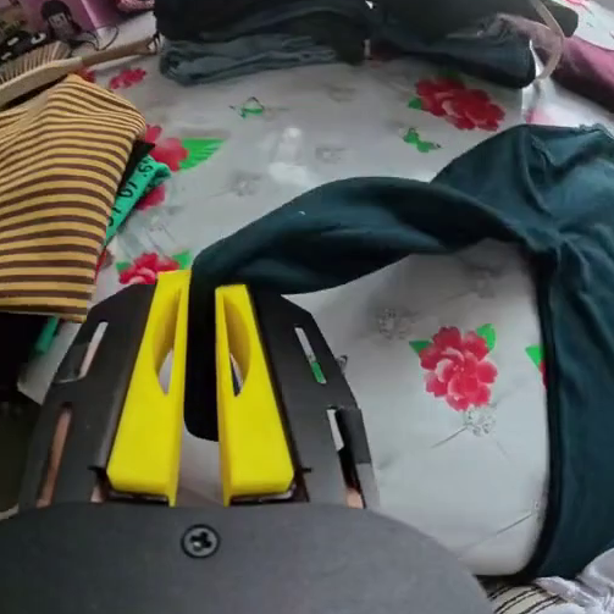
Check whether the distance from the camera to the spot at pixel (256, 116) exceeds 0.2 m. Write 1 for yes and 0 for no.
1
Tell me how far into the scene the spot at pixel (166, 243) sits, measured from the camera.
Approximately 0.409 m
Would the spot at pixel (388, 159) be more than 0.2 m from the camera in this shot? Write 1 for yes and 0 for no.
1
